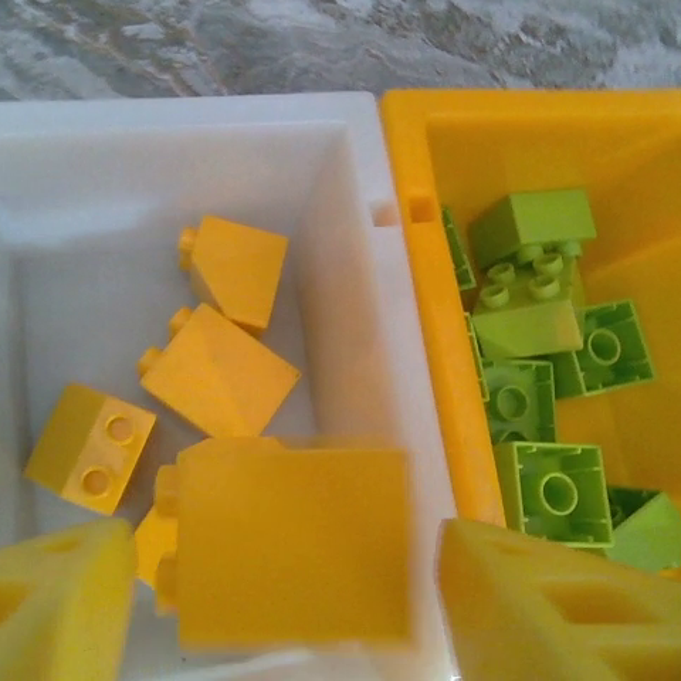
The move from the orange lego at <95, 433> to the green brick at <613, 358> in camera left/right, up/down and forward/back is 174 millimetres right, 21 millimetres up and 39 millimetres forward.
The green brick at <613, 358> is the target; the vertical direction the white bin at <26, 220> needs to travel in the image is down.
In this photo, the way the white bin at <26, 220> must go, left or right, to reach the green brick at <613, 358> is right.
